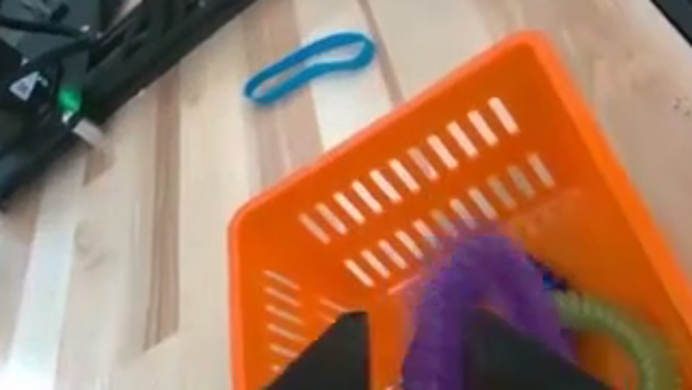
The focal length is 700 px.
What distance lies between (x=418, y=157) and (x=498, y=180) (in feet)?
0.086

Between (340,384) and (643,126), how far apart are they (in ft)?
0.584

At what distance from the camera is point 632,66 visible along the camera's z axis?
0.238 metres

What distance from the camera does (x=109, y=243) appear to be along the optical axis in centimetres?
39.1

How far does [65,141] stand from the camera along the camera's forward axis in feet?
1.588

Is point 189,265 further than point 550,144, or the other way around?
point 189,265

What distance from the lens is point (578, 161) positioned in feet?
0.614

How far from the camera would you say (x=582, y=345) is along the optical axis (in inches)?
7.49

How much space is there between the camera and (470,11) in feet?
1.009

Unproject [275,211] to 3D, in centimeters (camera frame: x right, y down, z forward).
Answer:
(-2.2, 0.5, 22.3)

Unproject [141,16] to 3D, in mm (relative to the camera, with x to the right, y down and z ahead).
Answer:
(-135, -118, 468)

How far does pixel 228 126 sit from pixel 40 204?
179mm

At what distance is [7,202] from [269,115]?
0.259 meters

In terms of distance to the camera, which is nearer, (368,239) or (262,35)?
(368,239)

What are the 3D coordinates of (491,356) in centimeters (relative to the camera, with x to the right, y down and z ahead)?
(1.8, 2.0, 8.7)

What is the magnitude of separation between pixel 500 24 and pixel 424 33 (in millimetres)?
39

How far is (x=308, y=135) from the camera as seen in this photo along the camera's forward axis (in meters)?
0.332

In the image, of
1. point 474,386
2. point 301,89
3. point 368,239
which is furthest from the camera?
point 301,89

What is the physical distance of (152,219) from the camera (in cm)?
37.6

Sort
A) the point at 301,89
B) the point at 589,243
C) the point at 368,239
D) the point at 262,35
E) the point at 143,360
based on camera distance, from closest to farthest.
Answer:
1. the point at 589,243
2. the point at 368,239
3. the point at 143,360
4. the point at 301,89
5. the point at 262,35

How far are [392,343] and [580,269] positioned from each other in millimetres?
66

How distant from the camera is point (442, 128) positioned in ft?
0.677

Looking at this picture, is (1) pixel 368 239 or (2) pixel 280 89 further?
(2) pixel 280 89
